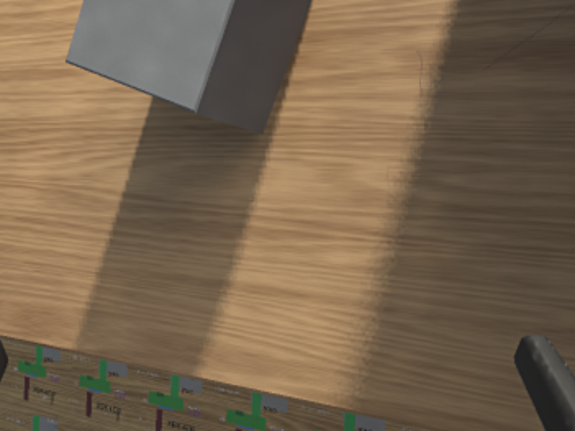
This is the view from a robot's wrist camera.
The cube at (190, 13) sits 6 in from the camera.
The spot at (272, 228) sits 8 in from the camera.
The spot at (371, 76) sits 7 in from the camera.
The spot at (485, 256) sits 7 in from the camera.
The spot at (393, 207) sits 7 in from the camera.
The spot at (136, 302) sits 9 in from the camera.
